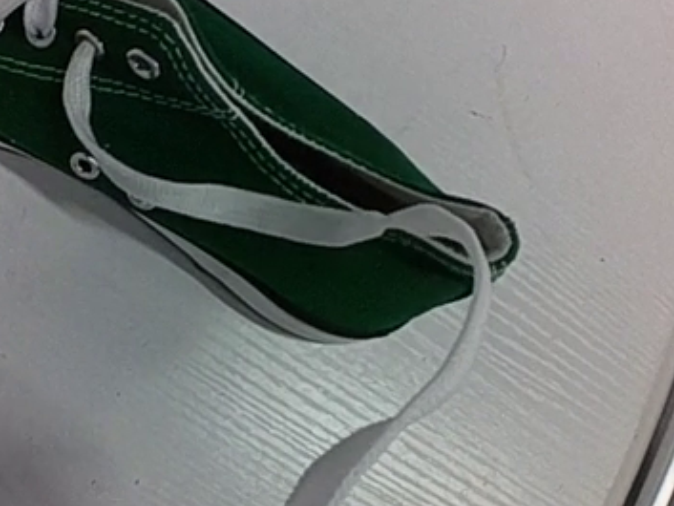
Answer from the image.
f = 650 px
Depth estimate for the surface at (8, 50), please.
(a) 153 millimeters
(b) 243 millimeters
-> (a)
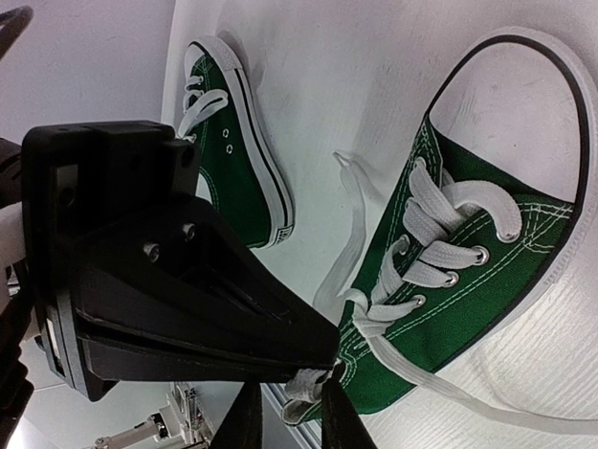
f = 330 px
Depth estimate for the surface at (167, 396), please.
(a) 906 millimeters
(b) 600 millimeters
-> (a)
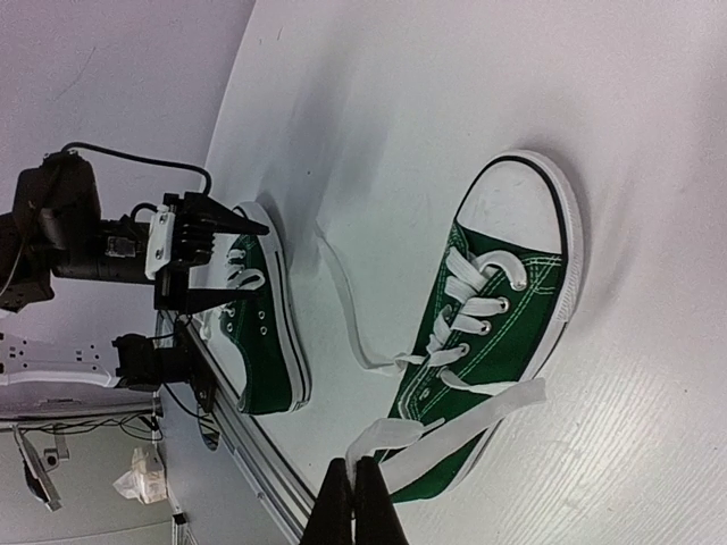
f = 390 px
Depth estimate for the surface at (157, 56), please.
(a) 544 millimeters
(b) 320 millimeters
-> (a)
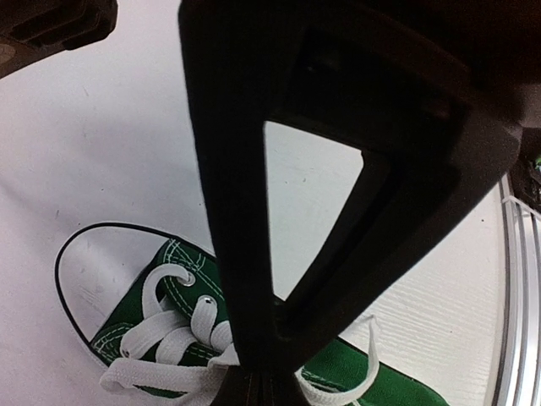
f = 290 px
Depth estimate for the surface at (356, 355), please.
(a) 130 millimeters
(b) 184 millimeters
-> (a)
